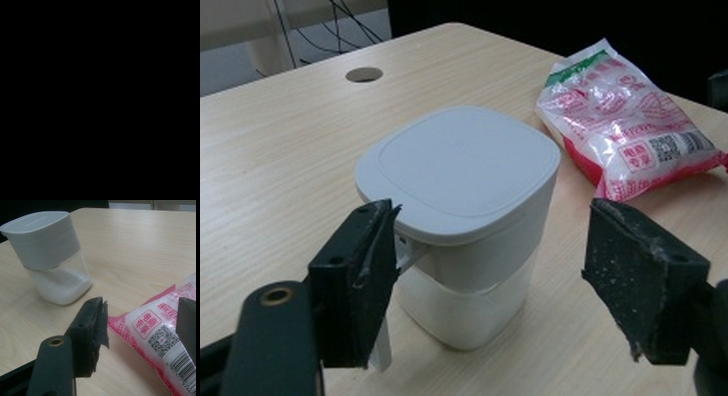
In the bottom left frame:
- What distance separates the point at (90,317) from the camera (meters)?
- The depth is 0.08 meters.
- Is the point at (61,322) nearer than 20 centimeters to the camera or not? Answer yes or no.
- No
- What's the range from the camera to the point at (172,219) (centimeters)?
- Close to 44 centimeters.
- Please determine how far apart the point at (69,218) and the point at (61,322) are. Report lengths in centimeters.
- Roughly 14 centimeters.
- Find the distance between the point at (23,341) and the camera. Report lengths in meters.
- 0.24 meters from the camera.
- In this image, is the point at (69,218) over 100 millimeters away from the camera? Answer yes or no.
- Yes
